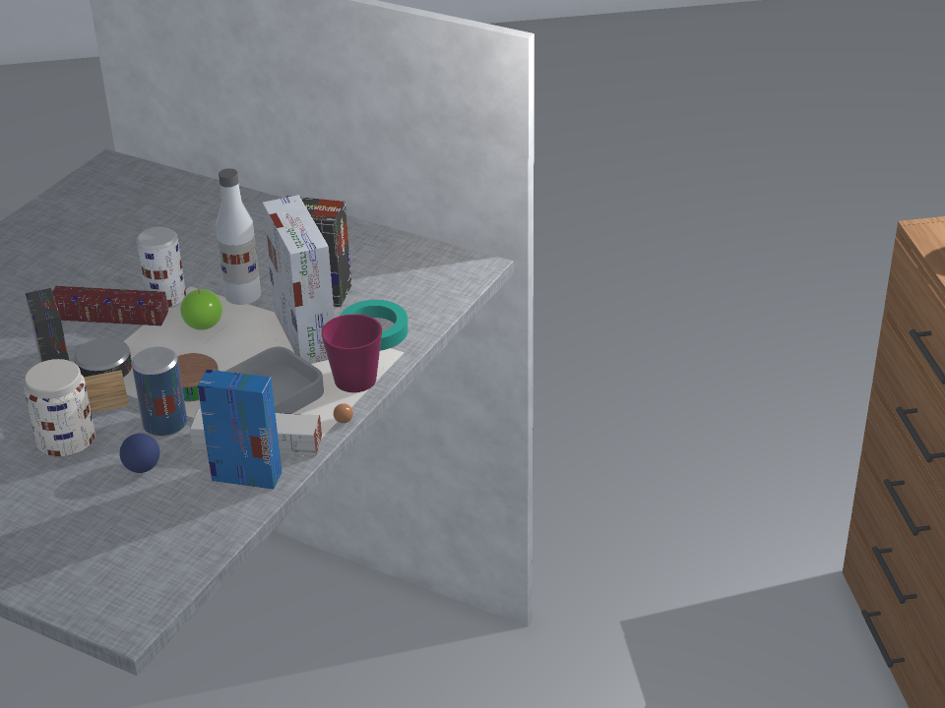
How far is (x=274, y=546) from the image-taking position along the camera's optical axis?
3.535 meters

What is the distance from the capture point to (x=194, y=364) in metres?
2.484

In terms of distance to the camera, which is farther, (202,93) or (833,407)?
(833,407)

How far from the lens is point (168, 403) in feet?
7.754

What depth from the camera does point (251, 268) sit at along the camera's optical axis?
264.5 cm

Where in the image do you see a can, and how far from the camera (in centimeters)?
(161,264), 261.5 centimeters

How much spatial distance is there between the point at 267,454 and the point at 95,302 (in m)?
0.528

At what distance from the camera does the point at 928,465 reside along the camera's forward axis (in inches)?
113.48

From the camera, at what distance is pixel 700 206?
4655mm

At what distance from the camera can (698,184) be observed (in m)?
4.754

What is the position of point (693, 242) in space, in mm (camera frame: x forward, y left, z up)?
(4499, -612, 309)

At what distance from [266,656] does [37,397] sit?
1.130 m

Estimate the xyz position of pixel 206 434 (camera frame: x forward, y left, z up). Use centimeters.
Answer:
(226.4, 37.1, -11.2)

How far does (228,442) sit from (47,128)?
3129 mm

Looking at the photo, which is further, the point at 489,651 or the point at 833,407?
the point at 833,407

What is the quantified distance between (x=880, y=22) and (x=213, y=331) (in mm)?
3695

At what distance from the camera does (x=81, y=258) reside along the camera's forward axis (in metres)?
2.801
